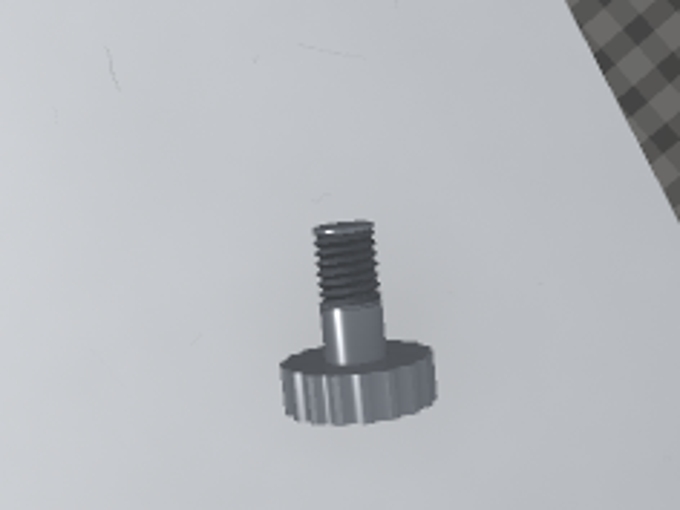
what is distance of the spot at pixel (159, 499) to the camera
A. 10 centimetres B. 20 centimetres C. 41 centimetres
C. 41 centimetres
what is distance of the bolt at (355, 344) to the camera
A. 26 centimetres B. 37 centimetres
B. 37 centimetres
what is distance of the spot at pixel (27, 15) to the camera
A. 24 centimetres B. 39 centimetres C. 9 centimetres D. 14 centimetres
B. 39 centimetres
what is distance of the spot at pixel (280, 96) to the camera
A. 22 centimetres B. 12 centimetres C. 39 centimetres D. 7 centimetres
C. 39 centimetres
what is distance of the spot at pixel (38, 82) to the camera
A. 40 centimetres B. 58 centimetres
A. 40 centimetres
